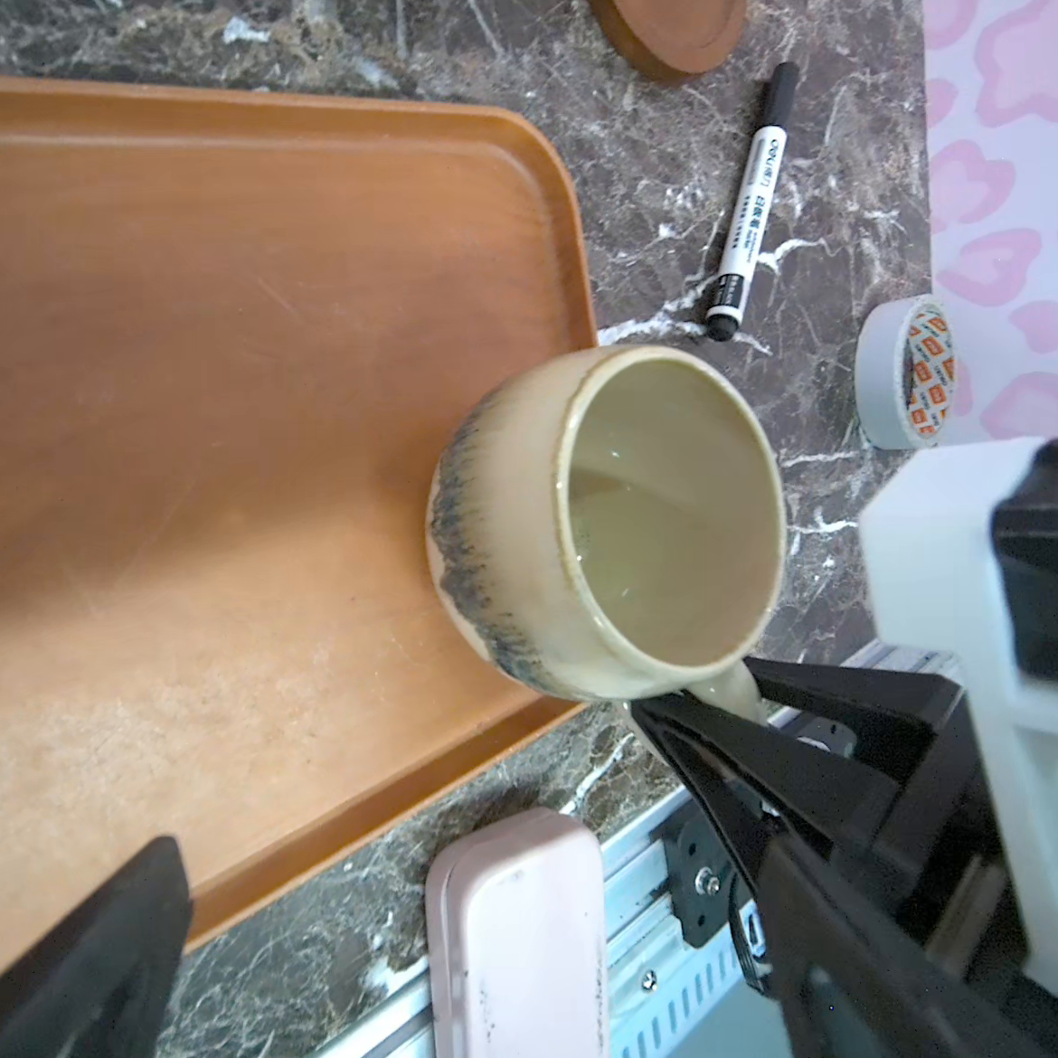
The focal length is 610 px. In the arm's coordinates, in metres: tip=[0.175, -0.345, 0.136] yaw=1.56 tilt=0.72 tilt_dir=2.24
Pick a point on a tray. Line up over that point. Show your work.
Tray: at (44, 406)
Where the gripper would land: (258, 679)
Error right in the image ≈ -0.055 m
Error up in the image ≈ 0.077 m
Image right, in the arm's axes = (cos(yaw), sin(yaw)) = (cos(1.56), sin(1.56)) = (0.011, 1.000)
Image up, in the arm's axes = (-sin(yaw), cos(yaw)) = (-1.000, 0.011)
Move = error right × image right + error up × image up = -0.055 × (0.011, 1.000) + 0.077 × (-1.000, 0.011) = (-0.078, -0.054) m
New position = tip + move = (0.175, -0.345) + (-0.078, -0.054) = (0.097, -0.399) m
Distance to move = √((-0.078)² + (-0.054)²) = 0.095 m
Already lined up (within 0.02 m)? 0.095 ≥ 0.02, so no
